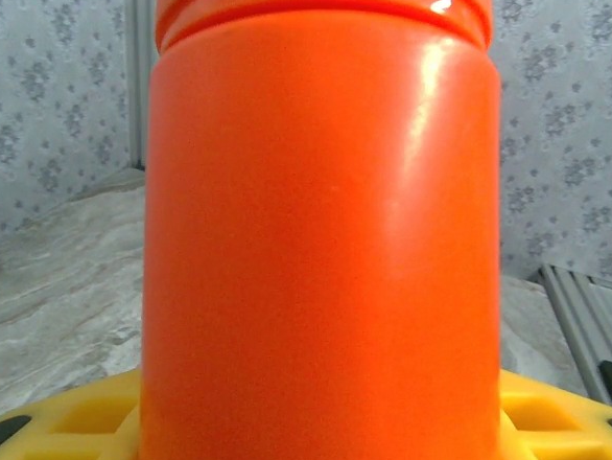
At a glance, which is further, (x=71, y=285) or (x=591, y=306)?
(x=591, y=306)

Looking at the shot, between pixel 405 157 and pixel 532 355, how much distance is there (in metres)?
0.533

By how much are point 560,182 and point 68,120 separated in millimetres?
729

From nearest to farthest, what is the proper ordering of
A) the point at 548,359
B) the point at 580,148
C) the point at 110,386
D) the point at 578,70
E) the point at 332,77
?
1. the point at 332,77
2. the point at 110,386
3. the point at 548,359
4. the point at 578,70
5. the point at 580,148

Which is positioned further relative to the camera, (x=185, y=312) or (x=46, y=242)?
(x=46, y=242)

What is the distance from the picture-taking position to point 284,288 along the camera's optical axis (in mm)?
47

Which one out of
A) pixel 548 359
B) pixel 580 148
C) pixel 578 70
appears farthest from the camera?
pixel 580 148

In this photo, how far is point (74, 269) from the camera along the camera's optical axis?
475mm

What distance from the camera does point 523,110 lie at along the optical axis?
1.901ft

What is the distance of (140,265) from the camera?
50.1 centimetres

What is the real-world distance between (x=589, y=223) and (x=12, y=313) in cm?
77.3

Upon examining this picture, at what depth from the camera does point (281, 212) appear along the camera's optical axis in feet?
0.154

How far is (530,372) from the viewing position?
0.462m

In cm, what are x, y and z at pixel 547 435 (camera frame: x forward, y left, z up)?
(5.7, -3.4, -2.9)

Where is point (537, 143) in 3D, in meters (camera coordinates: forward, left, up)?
(0.595, -0.341, 0.127)

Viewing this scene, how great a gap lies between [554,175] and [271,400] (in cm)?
68.6

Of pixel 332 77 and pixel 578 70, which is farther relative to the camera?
pixel 578 70

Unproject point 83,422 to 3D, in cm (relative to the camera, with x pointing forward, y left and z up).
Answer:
(6.7, 3.6, -3.1)

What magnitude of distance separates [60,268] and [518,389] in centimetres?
51.4

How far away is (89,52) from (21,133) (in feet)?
0.516

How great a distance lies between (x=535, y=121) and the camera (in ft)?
1.910

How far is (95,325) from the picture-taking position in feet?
1.350

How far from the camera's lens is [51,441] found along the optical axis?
0.057 metres
